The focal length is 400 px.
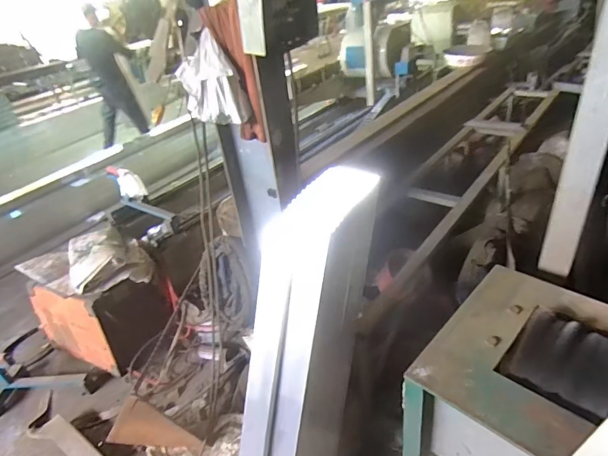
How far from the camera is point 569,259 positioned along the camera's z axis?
43.78 inches

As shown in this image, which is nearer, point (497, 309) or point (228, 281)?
point (497, 309)

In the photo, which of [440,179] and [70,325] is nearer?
[70,325]

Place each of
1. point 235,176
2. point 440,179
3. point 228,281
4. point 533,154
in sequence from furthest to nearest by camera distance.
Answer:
point 533,154
point 440,179
point 228,281
point 235,176

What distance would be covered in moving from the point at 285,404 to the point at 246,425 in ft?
0.477

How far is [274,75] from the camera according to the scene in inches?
42.69

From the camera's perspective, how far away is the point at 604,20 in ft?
2.722

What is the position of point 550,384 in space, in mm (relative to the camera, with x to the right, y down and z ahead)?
(506, 321, 820)

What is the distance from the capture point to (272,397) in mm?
992

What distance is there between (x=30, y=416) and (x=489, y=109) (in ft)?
9.236

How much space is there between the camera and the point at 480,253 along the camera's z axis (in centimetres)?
167.6

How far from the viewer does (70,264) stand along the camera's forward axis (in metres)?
1.745

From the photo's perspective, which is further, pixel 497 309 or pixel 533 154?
pixel 533 154

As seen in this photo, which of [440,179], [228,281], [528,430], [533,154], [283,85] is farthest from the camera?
[533,154]

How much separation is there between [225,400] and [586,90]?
1.591 metres

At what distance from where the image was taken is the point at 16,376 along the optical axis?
5.862ft

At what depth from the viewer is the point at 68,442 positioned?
153.8cm

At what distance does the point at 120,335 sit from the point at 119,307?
12.6cm

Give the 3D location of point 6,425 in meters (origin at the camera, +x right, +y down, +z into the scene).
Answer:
(-1.220, 0.810, 1.634)

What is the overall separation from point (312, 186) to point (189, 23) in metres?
0.545

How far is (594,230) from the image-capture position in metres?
1.744

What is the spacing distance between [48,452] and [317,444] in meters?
1.151

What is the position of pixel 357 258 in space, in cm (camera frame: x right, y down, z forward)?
(13.8, 7.8, 103.3)
